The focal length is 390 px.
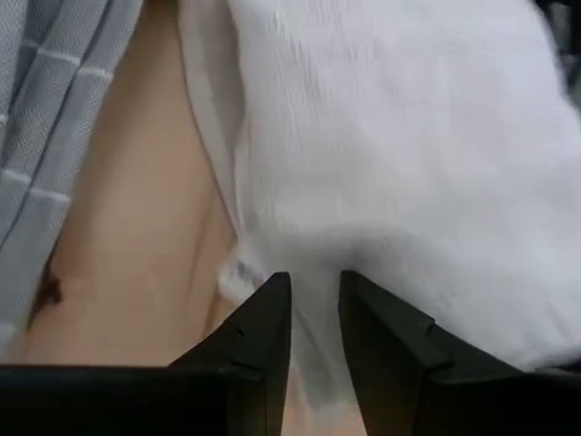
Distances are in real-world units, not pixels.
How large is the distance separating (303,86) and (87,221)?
7.9 centimetres

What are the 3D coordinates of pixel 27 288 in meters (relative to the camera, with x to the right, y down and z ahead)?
(-0.075, 0.020, 0.107)

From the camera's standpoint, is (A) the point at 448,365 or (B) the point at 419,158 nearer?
(A) the point at 448,365

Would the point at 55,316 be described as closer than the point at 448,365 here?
No

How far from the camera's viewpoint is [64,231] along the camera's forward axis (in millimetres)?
117

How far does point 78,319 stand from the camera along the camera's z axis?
11.5cm

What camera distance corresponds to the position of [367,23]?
11.6 cm

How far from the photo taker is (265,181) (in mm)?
115

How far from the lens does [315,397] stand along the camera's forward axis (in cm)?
11.9

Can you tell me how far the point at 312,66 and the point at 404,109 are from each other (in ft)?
0.109

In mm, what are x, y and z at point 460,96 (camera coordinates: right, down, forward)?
(56, -40, 133)

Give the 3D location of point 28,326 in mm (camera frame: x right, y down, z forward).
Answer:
(-77, 32, 110)

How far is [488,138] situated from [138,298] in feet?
0.422

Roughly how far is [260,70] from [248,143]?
21mm

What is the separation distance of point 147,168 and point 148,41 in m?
0.045

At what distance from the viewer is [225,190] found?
131mm

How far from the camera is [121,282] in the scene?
0.399 feet

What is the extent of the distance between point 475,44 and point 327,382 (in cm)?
11.8

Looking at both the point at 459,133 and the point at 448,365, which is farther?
the point at 459,133

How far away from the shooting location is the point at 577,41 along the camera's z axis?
0.198 m

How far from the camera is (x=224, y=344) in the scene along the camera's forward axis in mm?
64
